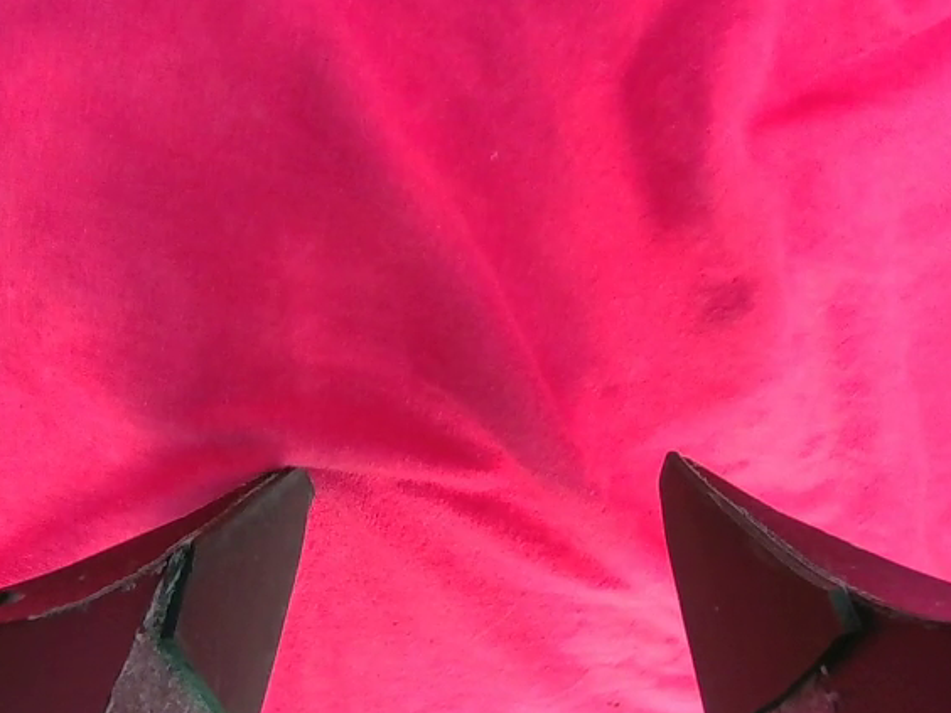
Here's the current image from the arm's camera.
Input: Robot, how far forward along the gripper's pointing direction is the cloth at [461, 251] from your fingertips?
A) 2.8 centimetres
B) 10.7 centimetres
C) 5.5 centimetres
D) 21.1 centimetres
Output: A)
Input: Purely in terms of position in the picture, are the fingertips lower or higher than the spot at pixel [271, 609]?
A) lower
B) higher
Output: B)
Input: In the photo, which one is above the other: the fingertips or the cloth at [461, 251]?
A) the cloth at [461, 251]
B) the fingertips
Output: A)
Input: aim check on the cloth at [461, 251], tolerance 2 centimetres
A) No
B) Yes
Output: A)
